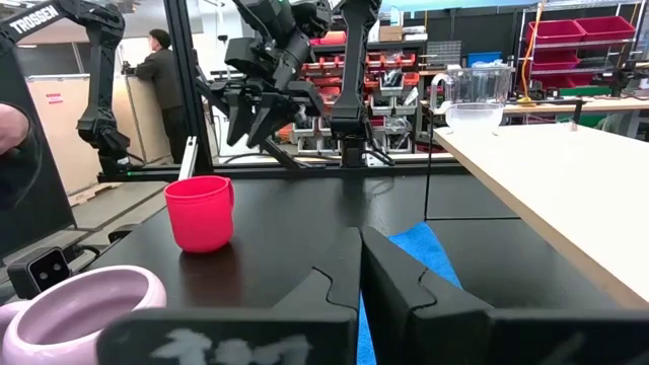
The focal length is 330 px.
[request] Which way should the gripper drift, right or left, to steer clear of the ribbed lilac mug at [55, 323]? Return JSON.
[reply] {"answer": "right"}
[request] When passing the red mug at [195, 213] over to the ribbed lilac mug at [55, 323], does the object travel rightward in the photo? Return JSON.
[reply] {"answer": "no"}
